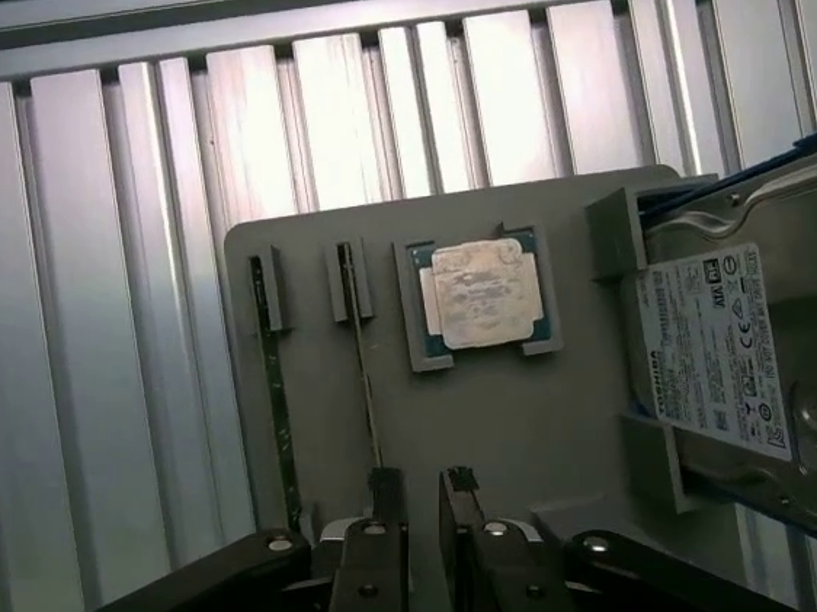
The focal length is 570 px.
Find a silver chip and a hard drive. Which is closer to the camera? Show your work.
Silver chip: at (481, 294), depth ≈ 23.7 cm
Hard drive: at (730, 346), depth ≈ 17.5 cm
Depths: 17.5 < 23.7
Closer to the camera: hard drive
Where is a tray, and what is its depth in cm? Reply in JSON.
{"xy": [503, 439], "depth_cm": 24.8}
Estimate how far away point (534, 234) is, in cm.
24.1
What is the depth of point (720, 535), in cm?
25.1
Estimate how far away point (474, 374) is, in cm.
24.8
